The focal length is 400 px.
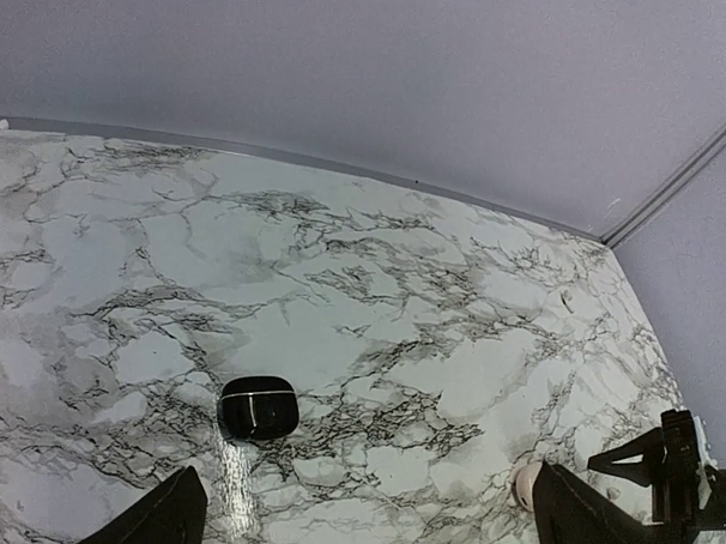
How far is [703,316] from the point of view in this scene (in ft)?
1.98

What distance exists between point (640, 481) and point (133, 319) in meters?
0.48

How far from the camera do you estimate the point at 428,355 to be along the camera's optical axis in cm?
37.3

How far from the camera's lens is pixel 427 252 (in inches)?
18.19

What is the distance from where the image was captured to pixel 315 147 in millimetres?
486

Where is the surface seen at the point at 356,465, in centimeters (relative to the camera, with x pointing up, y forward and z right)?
(-14.5, 28.0, -0.5)

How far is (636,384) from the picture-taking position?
520 mm

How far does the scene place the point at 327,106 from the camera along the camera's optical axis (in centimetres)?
43.8

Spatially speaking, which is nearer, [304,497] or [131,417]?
[131,417]

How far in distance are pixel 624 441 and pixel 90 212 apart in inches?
26.29

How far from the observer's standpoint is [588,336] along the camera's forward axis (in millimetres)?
526

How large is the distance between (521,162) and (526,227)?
4.31 inches

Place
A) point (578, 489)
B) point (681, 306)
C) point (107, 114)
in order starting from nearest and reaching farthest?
point (578, 489) < point (107, 114) < point (681, 306)

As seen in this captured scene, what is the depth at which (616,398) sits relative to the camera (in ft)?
1.55

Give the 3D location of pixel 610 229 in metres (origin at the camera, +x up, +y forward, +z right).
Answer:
(0.099, 0.789, 0.554)

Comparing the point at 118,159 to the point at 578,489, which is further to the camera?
the point at 118,159

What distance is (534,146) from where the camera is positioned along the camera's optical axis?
21.63 inches

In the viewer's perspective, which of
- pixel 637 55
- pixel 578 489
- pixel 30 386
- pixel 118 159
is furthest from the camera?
pixel 637 55

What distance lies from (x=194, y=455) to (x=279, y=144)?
1.186ft

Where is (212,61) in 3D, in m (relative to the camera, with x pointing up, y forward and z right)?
(0.217, 0.359, -0.154)

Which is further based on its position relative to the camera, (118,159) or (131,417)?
(118,159)

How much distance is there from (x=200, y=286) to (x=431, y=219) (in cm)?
30.3

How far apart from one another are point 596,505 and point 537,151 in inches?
23.00
